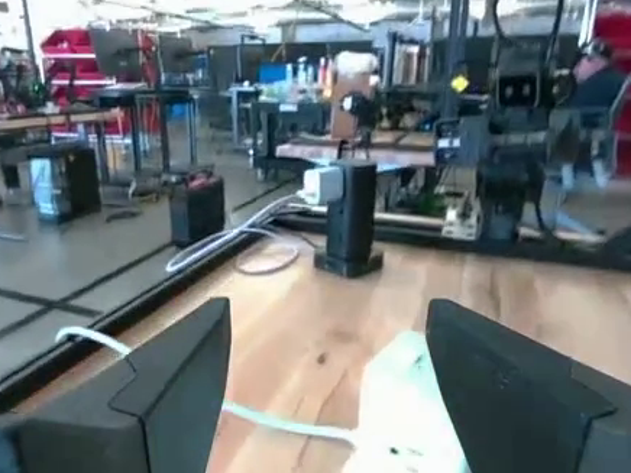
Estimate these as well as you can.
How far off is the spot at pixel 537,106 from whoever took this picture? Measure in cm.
Approx. 54.6 cm.
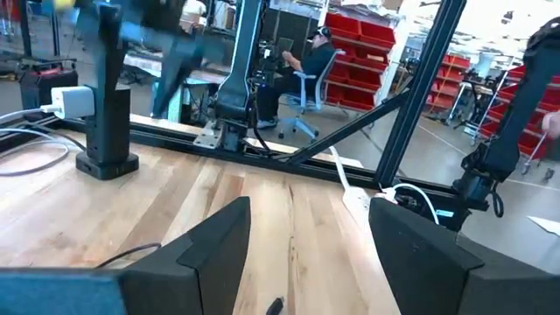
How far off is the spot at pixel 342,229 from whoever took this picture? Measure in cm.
Approx. 48.0 cm.
